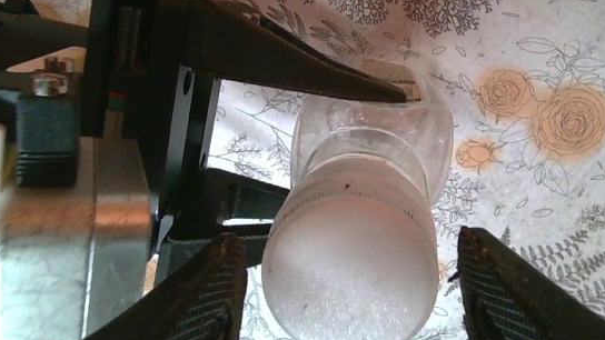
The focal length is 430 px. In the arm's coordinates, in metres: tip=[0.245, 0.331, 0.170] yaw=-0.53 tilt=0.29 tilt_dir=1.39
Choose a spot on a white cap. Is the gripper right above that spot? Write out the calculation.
White cap: pixel (347, 281)
Where the gripper would land: (352, 252)
Offset right in the picture: about 0.000 m
Offset up in the picture: about -0.004 m
Picture right, in the arm's axes = (cos(yaw), sin(yaw)) = (cos(-0.53), sin(-0.53)) = (0.863, -0.506)
Picture up, in the arm's axes = (-sin(yaw), cos(yaw)) = (0.506, 0.863)
Move = offset right * picture right + offset up * picture up = 0.000 * (0.863, -0.506) + (-0.004) * (0.506, 0.863) = (-0.002, -0.003) m
Target = tip + move = (0.245, 0.331) + (-0.002, -0.003) = (0.243, 0.328) m
Length of the move = sqrt((-0.002)^2 + (-0.003)^2) = 0.004 m
Lined up (within 0.02 m)? 0.004 < 0.02, so yes
